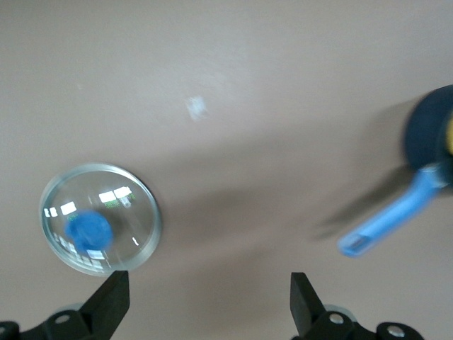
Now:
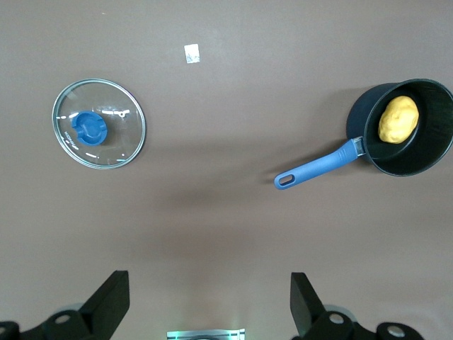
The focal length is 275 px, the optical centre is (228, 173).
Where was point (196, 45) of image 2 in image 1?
[199, 97]
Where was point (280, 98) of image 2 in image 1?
[315, 135]
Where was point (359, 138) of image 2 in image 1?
[437, 166]
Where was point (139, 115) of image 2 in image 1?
[146, 195]
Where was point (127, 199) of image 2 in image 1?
[151, 298]
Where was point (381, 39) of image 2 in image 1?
[424, 36]
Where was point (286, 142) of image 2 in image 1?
[333, 185]
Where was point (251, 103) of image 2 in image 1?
[281, 150]
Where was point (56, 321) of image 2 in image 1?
on the gripper
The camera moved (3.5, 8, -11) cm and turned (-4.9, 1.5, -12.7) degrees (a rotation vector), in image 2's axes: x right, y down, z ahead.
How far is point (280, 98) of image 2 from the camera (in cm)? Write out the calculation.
Match in image 1: (315, 135)
Lens distortion: small
With the camera's turn undone = (315, 135) rotated by (4.9, -1.5, 12.7) degrees = (317, 131)
Disparity in x = 317 - 280 = 37 px
Pixels from centre = 317 - 228 = 89 px
Depth = (focal length * move right - pixels from centre * move ahead) / disparity = (275 * 3.5 - 89 * (-11)) / 37 = (962.5 - (-979)) / 37 = 1941.5 / 37 = 52.5 cm
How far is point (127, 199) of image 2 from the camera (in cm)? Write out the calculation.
Match in image 1: (151, 298)
Lens distortion: small
With the camera's turn undone = (151, 298) rotated by (4.9, -1.5, 12.7) degrees = (123, 252)
Disparity in y = 252 - 199 = 53 px
Pixels from centre = 252 - 173 = 79 px
Depth = (focal length * move down - pixels from centre * move ahead) / disparity = (275 * 8 - 79 * (-11)) / 53 = (2200 - (-869)) / 53 = 3069 / 53 = 57.9 cm
